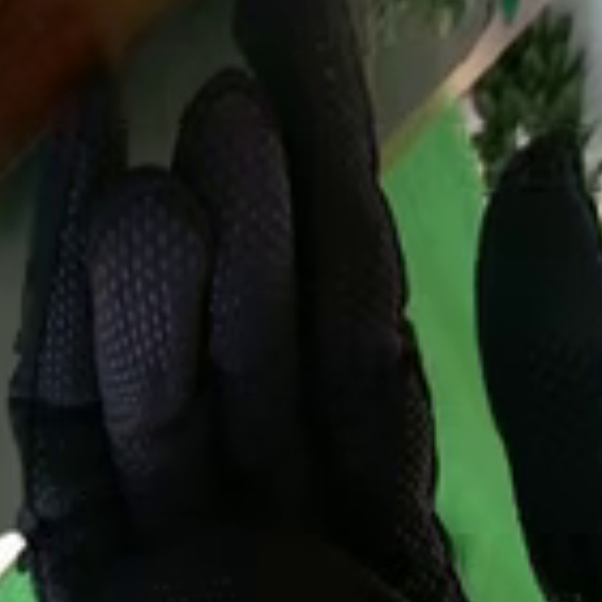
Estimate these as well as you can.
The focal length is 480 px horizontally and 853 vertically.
<question>Can you tell how far point (471, 501) is from the camera? (in metres) Tell me briefly.</question>
<answer>About 1.37 m.</answer>
<question>How far does the camera sit from point (476, 501)? (in metres) Tell me briefly.</question>
<answer>1.37 m or so.</answer>
<question>Give me the range from the camera to point (429, 313). (in metres) Answer in a sentence.</question>
<answer>The depth is 1.37 m.</answer>
<question>In this image, is point (441, 309) over 0.73 m away from the camera?</question>
<answer>yes</answer>
<question>If I drew a straight line from point (441, 339) to point (441, 279), how long would it be? (in metres) Tell me briefly.</question>
<answer>Straight line: 0.09 m.</answer>
<question>Would you say point (441, 339) lies more than 0.9 m from where the camera is?</question>
<answer>yes</answer>
